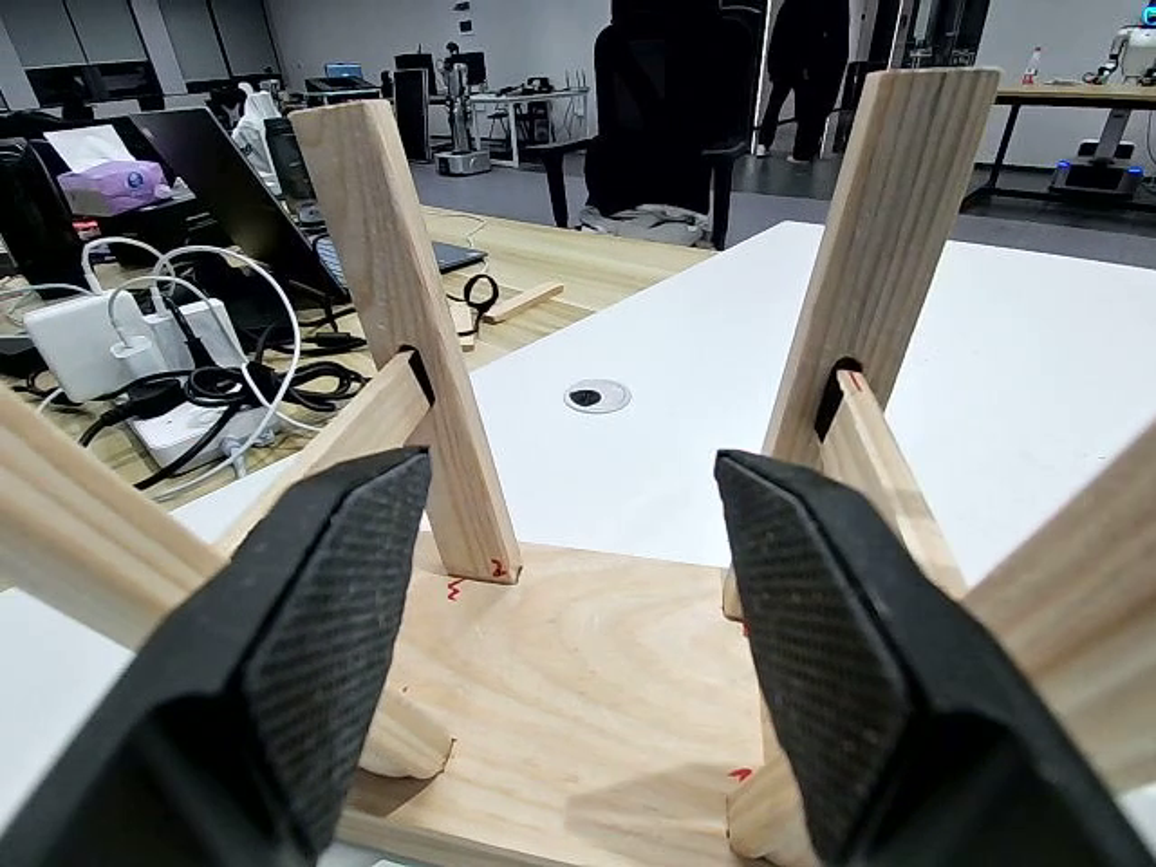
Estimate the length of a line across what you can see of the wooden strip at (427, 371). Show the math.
True size: about 18.0 cm
Endpoints: (339, 108), (497, 581)
Size in pixels = sqrt((497 - 339)^2 + (581 - 108)^2) = 499 px
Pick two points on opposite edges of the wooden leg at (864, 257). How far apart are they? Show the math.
True size: about 2.9 cm
Endpoints: (823, 245), (930, 278)
Size in pixels = sqrt((930 - 823)^2 + (278 - 245)^2) = 112 px
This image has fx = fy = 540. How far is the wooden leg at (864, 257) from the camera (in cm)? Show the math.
Distance = focal length * true size / size in pixels = 540 * 2.9 / 112 = 14.0 cm
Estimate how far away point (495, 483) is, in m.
0.225
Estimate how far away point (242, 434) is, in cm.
44.3
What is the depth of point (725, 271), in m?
0.770
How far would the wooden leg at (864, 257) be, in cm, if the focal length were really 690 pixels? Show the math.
Distance = focal length * true size / size in pixels = 690 * 2.9 / 112 = 17.9 cm
